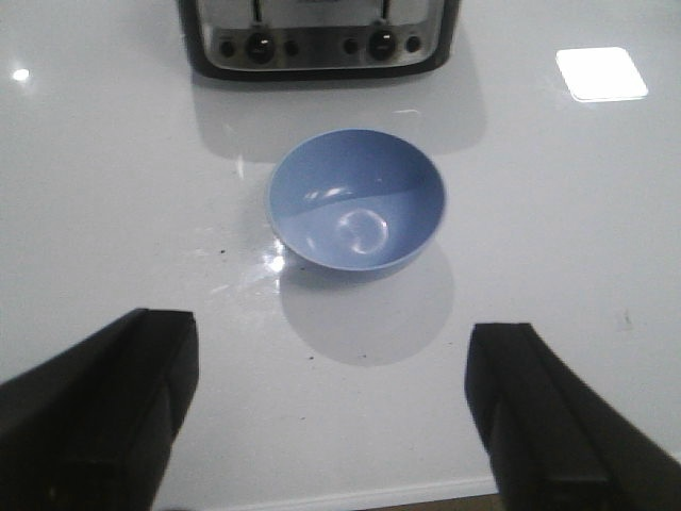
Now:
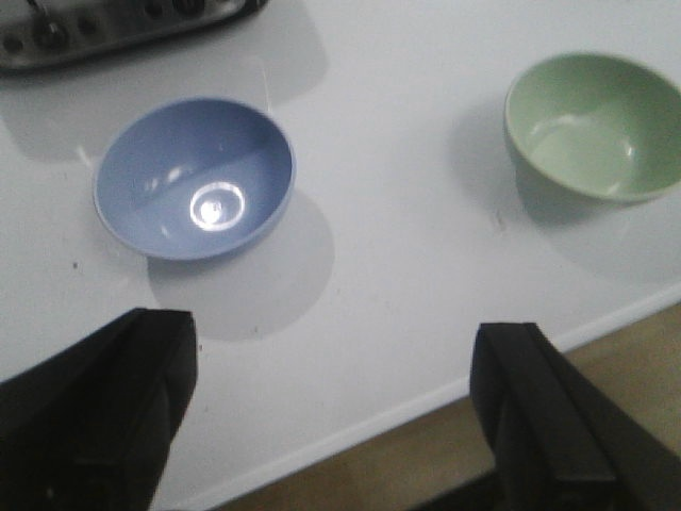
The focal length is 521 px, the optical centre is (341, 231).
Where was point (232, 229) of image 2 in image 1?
[367, 255]
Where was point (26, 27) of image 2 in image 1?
[243, 38]
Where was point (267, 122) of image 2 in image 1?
[429, 167]
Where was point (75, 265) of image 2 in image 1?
[222, 252]
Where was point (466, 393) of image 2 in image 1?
hidden
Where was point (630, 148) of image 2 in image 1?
out of view
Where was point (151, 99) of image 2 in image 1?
[324, 124]
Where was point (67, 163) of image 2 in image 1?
[240, 159]
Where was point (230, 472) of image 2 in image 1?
[311, 482]
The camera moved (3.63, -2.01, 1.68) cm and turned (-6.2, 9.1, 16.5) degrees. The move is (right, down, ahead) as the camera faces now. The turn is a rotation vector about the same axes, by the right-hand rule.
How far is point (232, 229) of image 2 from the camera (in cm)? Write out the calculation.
Match in image 1: (367, 255)
Lens distortion: small
Without the rotation = (367, 255) rotated by (6.2, -9.1, -16.5) degrees = (283, 203)
Parallax in x = 283 - 232 = 51 px
Pixels from centre = 283 - 341 = -58 px
Depth = (focal length · move right - pixels from centre · move ahead) / parallax = (521 · 3.63 - (-58) · 1.68) / 51 = (1891.23 - (-97.44)) / 51 = 1988.67 / 51 = 39.0 cm
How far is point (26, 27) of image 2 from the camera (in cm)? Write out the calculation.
Match in image 1: (243, 38)
Lens distortion: small
Without the rotation = (243, 38) rotated by (6.2, -9.1, -16.5) degrees = (82, 12)
Parallax in x = 82 - 26 = 56 px
Pixels from centre = 82 - 341 = -259 px
Depth = (focal length · move right - pixels from centre · move ahead) / parallax = (521 · 3.63 - (-259) · 1.68) / 56 = (1891.23 - (-435.12)) / 56 = 2326.35 / 56 = 41.5 cm
